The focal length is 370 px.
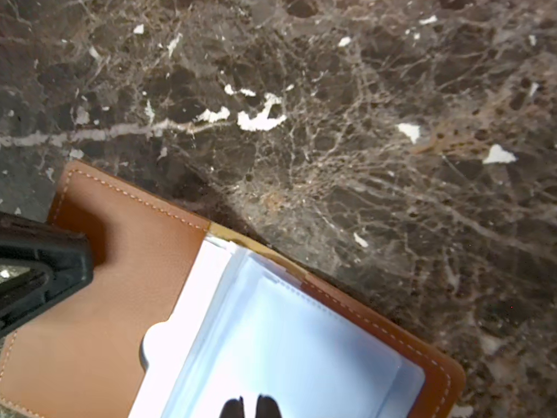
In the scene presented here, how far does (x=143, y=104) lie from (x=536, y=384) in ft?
0.592

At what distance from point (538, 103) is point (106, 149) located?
0.176 metres

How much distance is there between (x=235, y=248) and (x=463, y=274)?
0.080 meters

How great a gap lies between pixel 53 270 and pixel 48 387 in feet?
0.205

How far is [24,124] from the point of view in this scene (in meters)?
0.196

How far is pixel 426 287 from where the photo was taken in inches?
5.19

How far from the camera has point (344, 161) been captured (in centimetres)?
14.2

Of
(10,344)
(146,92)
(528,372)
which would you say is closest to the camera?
(528,372)

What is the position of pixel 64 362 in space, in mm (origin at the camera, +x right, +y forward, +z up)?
(-90, 147, -60)

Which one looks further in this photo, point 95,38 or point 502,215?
point 95,38

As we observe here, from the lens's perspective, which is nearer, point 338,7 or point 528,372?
point 528,372

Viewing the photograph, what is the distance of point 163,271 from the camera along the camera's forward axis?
0.146 metres

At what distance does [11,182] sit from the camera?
7.76 inches

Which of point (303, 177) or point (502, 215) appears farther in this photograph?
point (303, 177)

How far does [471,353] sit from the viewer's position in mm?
127

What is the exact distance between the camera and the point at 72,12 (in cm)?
19.0

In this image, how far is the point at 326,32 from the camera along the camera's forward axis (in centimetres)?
14.7

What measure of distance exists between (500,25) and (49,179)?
0.686 feet

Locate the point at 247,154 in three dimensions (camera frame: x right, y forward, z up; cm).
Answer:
(-1.4, 15.4, 2.1)

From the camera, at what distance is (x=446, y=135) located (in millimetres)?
132

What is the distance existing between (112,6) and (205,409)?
18.4 cm

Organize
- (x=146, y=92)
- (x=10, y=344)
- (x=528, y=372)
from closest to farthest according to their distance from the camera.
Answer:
(x=528, y=372) < (x=10, y=344) < (x=146, y=92)

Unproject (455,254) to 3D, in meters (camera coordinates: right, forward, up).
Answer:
(0.058, 0.130, -0.014)
